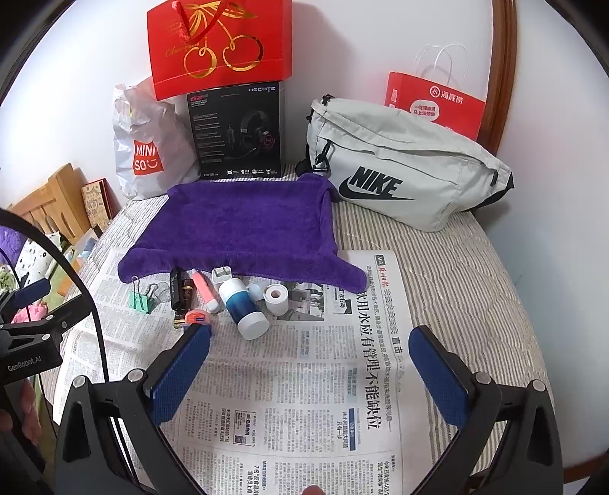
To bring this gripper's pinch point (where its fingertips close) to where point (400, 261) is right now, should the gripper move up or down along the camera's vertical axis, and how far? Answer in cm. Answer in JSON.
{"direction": "up", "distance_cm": 3.2}

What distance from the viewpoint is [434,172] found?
1.111 feet

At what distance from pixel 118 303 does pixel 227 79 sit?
1.516 ft

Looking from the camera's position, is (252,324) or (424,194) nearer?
(252,324)

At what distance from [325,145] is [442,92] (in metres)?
0.304

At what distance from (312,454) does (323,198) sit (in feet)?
1.288

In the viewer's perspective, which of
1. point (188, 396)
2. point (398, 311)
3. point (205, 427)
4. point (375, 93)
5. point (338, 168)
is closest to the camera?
point (205, 427)

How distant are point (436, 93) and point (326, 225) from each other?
392 millimetres

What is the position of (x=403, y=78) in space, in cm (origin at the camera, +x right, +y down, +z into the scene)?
(19.3, -37.1, 34.6)

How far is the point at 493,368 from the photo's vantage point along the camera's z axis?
22.5cm

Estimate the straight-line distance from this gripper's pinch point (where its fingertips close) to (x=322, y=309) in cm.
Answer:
17.1

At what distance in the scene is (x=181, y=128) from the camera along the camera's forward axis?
42.1 centimetres

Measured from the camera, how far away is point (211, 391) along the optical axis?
0.693 feet

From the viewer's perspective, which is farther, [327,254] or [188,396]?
[327,254]

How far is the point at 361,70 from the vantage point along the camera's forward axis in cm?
40.9

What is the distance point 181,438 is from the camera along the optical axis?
168 millimetres

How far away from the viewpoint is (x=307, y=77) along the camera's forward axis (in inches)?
16.81

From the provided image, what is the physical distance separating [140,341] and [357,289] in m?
0.309

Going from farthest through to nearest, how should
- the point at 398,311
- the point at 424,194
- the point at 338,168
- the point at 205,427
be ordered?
the point at 338,168, the point at 424,194, the point at 398,311, the point at 205,427

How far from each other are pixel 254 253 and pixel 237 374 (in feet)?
0.521

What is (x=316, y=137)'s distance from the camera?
1.335 feet

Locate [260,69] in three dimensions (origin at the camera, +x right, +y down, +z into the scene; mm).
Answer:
(-95, -364, 333)

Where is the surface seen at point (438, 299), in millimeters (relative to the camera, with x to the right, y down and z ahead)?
(192, 60, 308)

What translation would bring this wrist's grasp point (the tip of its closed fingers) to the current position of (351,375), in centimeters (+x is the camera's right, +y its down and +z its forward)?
(4.5, 9.1, 10.2)

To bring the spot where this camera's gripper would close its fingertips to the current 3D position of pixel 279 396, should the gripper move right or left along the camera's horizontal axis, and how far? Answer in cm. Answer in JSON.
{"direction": "left", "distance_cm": 3.3}

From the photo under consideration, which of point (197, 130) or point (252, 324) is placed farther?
point (197, 130)

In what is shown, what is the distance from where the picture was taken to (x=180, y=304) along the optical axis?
271 millimetres
